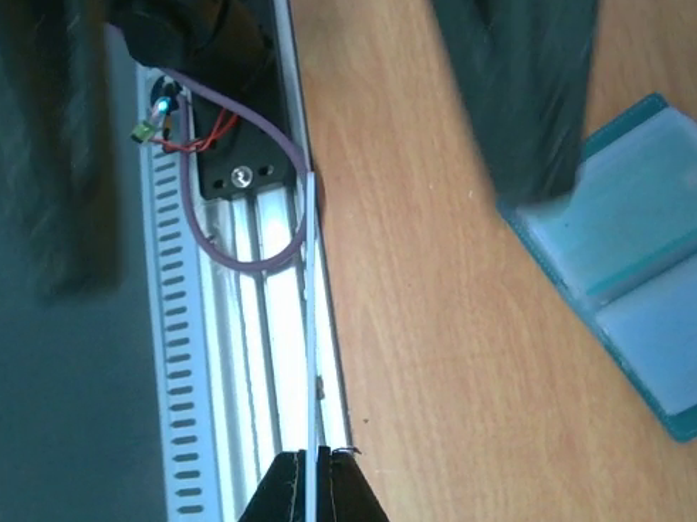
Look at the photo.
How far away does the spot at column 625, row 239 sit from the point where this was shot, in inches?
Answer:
11.9 inches
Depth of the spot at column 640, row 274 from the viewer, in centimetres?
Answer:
29.7 centimetres
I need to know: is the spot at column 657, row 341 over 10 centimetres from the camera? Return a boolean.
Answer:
true
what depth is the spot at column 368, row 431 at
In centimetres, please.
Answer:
33.1 centimetres
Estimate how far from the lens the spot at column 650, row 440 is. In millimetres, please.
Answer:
291 millimetres
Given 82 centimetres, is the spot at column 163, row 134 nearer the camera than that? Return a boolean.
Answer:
true
